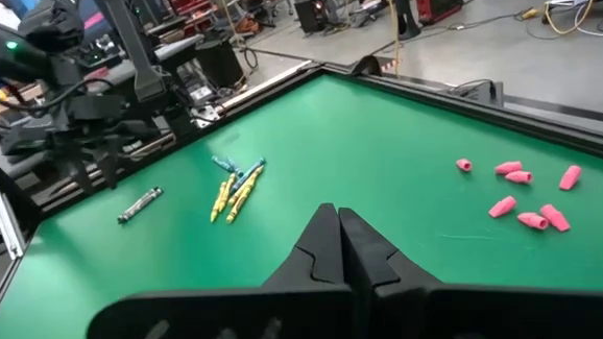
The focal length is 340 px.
Q1. Tell me the distance from the camera to the point at 583,66. Roughly is fine.
A1. 2.0 metres

Q2. Tell me the distance from the camera to the point at 317,137. Roughly is fine.
A2. 0.6 metres

Q3. Tell me the distance from the camera to the point at 75,155. Roughly is fine.
A3. 0.5 metres

Q4. Tell me the distance from the camera to the point at 225,88. Roughly is fine.
A4. 3.6 metres

Q5. Tell me the distance from the camera to the point at 427,75. Roughly is fine.
A5. 2.6 metres

Q6. Tell me the distance from the camera to the point at 435,37. Roughly is fine.
A6. 3.3 metres

Q7. How far is the point at 559,70 from me, looking through this camera? Roughly is fine.
A7. 2.0 metres

